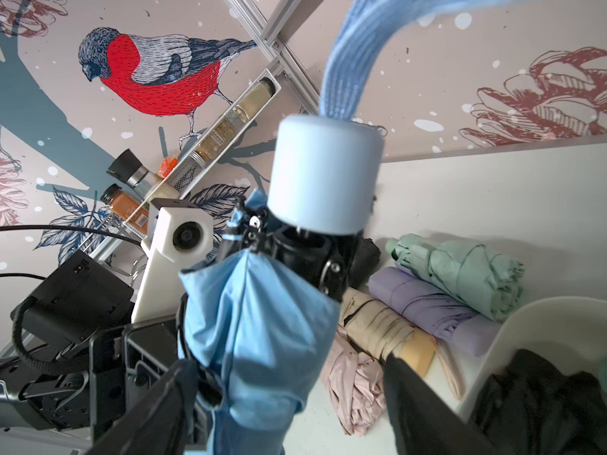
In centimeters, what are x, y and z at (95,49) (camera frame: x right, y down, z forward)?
(-45.3, -36.0, 52.0)

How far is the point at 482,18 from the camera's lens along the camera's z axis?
0.397 metres

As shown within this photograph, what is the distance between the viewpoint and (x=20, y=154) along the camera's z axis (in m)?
0.494

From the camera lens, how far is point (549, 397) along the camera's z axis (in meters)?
0.199

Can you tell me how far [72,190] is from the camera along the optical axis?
54.2 cm

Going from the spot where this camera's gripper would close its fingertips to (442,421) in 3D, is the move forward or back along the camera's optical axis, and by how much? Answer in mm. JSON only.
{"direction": "back", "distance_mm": 29}

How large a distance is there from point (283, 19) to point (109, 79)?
40.8 centimetres

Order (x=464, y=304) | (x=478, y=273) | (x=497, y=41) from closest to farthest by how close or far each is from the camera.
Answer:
(x=478, y=273) → (x=464, y=304) → (x=497, y=41)

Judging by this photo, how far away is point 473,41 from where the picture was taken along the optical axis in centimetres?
42.6

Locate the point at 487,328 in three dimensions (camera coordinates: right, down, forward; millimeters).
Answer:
(193, 100, 284)

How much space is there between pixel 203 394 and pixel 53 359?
0.208 metres

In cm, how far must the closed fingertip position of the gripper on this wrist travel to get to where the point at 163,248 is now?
11.9

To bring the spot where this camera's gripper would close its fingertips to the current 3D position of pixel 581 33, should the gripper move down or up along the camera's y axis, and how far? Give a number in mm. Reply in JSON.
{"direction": "up", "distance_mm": 282}

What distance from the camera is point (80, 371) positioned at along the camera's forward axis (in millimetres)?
212

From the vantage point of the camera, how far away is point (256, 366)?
0.092 m

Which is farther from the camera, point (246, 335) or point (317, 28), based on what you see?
point (317, 28)

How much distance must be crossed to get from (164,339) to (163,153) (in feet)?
1.890

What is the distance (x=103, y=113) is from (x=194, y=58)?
0.242m

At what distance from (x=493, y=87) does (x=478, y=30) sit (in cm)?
9.2

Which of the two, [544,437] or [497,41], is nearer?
[544,437]

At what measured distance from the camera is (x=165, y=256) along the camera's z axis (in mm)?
168

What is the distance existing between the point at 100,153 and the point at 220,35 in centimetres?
39.2

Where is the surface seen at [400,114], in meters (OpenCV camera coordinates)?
(0.226, -0.249, 0.619)

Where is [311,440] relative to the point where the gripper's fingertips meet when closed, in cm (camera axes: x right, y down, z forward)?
(1.5, 23.1, 26.9)

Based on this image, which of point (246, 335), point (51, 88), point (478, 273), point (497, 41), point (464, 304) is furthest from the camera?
point (51, 88)

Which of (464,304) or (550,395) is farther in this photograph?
(464,304)

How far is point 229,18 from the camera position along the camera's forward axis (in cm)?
62.4
